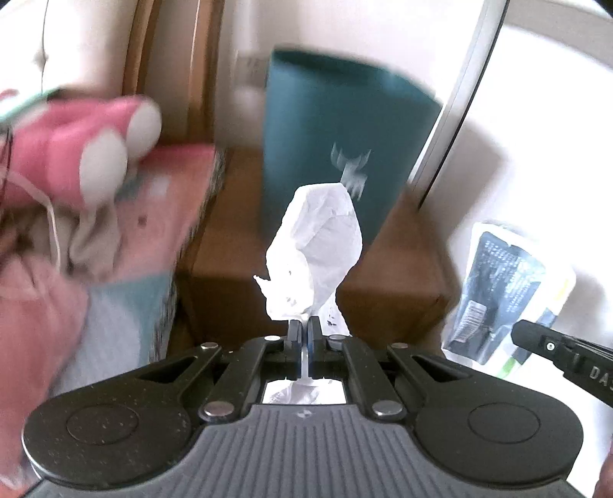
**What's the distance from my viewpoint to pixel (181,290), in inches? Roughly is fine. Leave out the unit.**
18

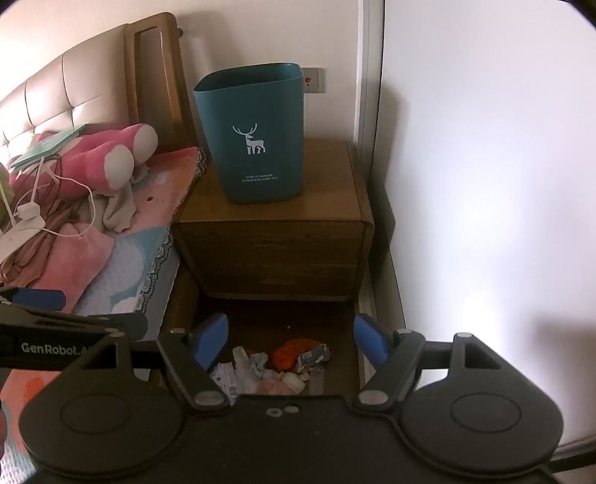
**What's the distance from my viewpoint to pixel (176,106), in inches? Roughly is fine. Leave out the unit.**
25

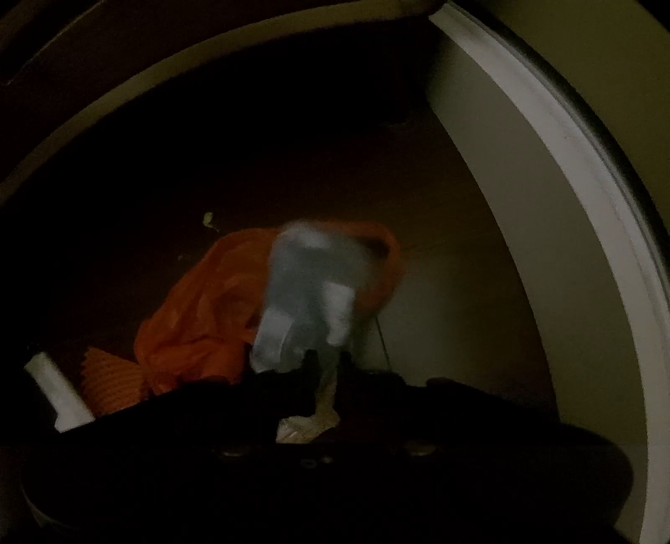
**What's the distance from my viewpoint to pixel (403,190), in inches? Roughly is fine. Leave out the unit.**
9

